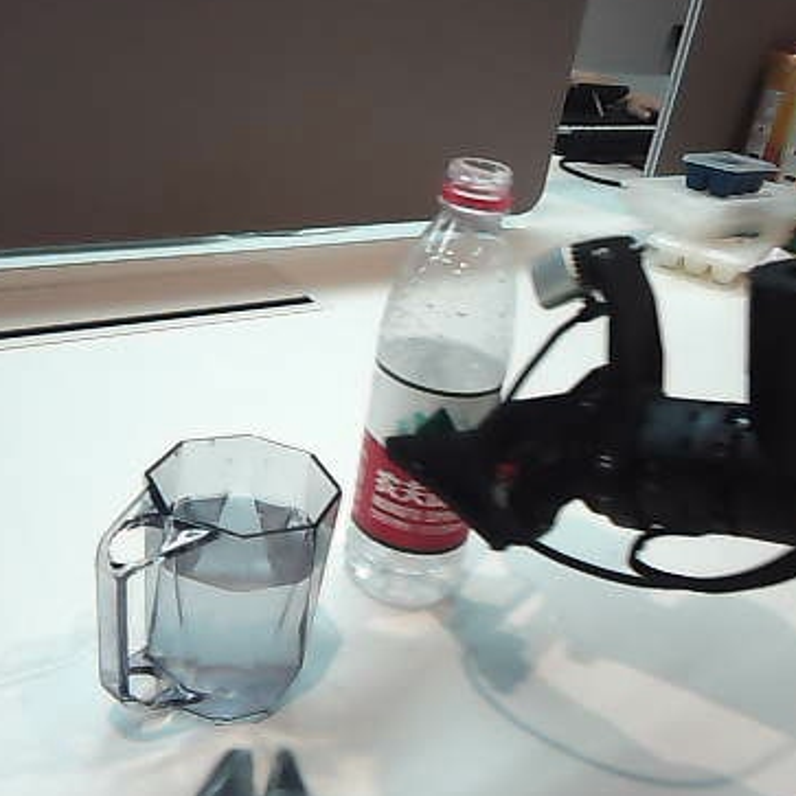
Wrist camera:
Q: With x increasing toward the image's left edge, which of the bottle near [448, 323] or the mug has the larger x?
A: the mug
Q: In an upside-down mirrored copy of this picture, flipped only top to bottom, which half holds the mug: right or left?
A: left
